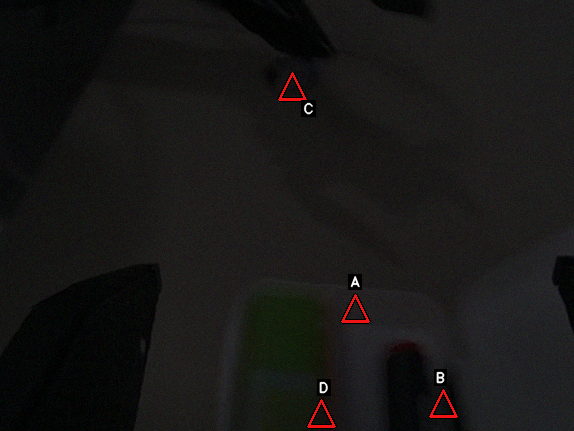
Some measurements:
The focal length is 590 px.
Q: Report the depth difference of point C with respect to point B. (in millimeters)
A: 141
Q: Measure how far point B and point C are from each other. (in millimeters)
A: 215
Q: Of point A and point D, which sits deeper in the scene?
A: point A
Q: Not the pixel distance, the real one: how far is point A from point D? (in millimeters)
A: 60
